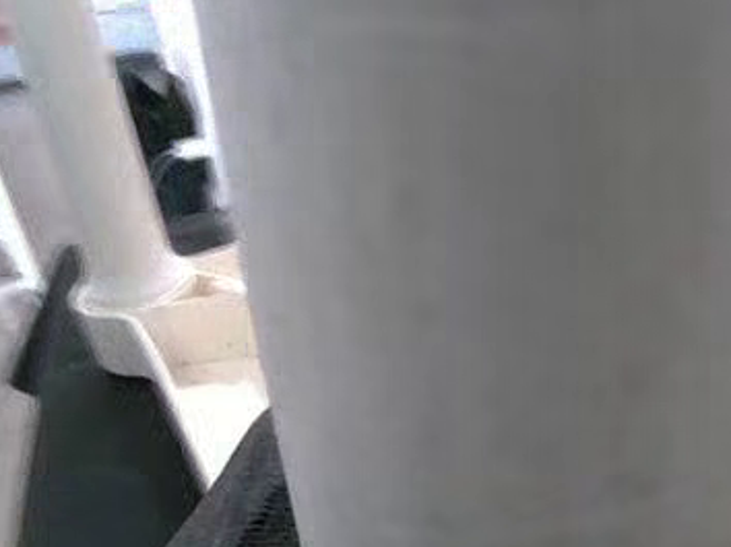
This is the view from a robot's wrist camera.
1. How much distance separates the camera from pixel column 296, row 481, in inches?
around 2.2 inches
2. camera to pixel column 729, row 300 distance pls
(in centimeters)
around 5.1 centimeters
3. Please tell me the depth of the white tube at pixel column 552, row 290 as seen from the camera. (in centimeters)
around 5.0 centimeters
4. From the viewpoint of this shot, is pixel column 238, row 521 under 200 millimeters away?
yes
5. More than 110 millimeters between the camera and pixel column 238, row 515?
no
